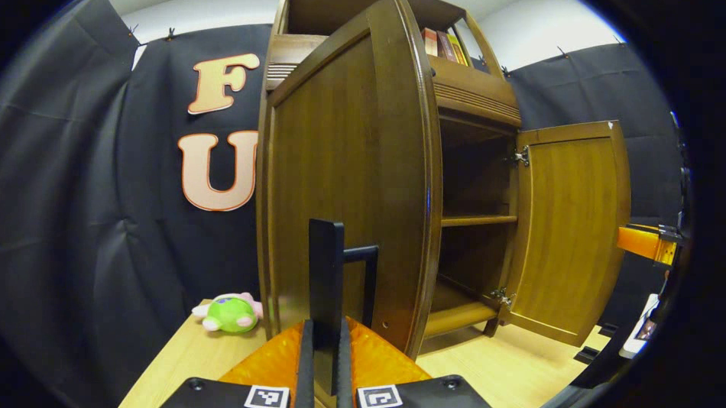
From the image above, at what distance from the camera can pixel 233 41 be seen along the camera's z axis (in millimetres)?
763

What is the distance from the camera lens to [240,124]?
0.763 m

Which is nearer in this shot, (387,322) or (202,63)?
(387,322)

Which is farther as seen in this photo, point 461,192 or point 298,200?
point 461,192

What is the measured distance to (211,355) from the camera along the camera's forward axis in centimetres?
39.2

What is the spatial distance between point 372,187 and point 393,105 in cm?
6.4

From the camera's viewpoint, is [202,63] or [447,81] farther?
[202,63]

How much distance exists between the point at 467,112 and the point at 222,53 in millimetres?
1016

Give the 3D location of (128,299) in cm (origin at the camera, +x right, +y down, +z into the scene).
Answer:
(-79.9, 38.7, 48.5)

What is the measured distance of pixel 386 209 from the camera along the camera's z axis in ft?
0.499

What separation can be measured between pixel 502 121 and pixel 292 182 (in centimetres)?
48.0

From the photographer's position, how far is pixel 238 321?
0.522 m

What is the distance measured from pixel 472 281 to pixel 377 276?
0.654 m

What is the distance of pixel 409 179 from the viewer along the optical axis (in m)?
0.136

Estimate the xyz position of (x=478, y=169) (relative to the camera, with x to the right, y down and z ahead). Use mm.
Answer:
(340, -114, 650)

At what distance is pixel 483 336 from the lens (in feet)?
1.796

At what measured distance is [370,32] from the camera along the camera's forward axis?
0.512ft
